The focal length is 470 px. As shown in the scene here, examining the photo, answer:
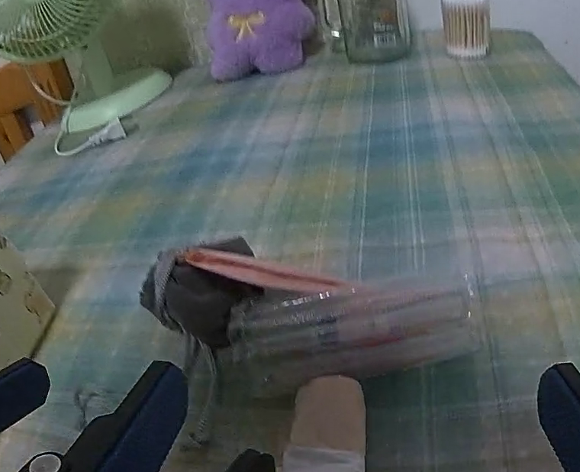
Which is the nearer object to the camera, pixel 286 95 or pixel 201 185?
pixel 201 185

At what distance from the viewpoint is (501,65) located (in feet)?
1.456

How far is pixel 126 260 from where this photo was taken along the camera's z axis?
30.9 cm

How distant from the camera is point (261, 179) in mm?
350

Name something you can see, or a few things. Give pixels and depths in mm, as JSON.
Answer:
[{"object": "grey drawstring pouch", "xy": [194, 297], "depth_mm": 220}]

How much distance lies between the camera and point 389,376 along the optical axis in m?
0.194

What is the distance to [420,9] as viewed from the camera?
0.564 metres

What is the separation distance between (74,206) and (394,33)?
38.0 cm

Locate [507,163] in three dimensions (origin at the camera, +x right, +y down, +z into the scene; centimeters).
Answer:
(14.8, -5.0, 29.6)

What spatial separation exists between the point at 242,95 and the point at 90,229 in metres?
0.238

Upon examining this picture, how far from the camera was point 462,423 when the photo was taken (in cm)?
16.6

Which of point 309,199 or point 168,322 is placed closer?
point 168,322

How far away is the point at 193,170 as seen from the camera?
15.35 inches

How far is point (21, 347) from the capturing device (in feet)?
0.803

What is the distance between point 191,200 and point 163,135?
0.511 ft

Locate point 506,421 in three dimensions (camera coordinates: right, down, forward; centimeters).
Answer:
(8.3, 7.4, 16.0)

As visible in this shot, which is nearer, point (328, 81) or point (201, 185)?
point (201, 185)

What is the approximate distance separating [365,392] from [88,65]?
1.899 feet
